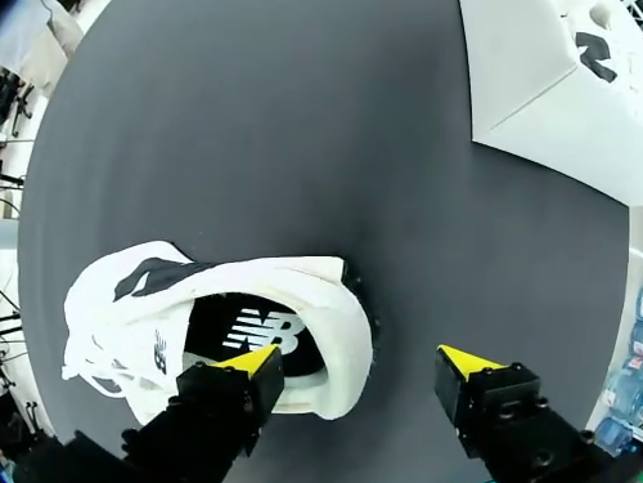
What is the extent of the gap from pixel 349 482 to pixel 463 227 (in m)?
0.28

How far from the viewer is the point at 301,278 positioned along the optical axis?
134 mm

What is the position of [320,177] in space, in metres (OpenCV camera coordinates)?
(-0.001, -0.051, 0.210)

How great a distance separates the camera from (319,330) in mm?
108

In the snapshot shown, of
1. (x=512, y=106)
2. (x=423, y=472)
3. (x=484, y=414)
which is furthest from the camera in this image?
(x=423, y=472)

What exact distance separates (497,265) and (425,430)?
6.82 inches

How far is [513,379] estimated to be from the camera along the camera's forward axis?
5.9 centimetres

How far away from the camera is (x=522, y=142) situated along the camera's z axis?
0.17 meters

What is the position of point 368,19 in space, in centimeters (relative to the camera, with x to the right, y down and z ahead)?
(3.9, -23.8, 21.5)

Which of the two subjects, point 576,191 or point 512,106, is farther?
point 576,191

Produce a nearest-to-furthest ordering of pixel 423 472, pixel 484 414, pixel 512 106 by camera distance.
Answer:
pixel 484 414, pixel 512 106, pixel 423 472

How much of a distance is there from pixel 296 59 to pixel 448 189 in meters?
0.19

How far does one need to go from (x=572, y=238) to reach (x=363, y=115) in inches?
10.16

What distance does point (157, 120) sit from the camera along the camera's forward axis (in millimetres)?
219

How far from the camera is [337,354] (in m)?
0.10

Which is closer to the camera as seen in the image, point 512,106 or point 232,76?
point 512,106

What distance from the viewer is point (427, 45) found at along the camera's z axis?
21.2cm

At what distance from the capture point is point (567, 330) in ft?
0.64

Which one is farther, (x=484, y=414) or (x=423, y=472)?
(x=423, y=472)

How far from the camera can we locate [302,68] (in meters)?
0.21

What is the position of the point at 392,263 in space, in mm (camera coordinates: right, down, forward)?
(56, 17, 206)

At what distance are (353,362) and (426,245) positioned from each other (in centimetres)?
13.1

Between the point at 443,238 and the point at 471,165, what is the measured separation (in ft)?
0.24
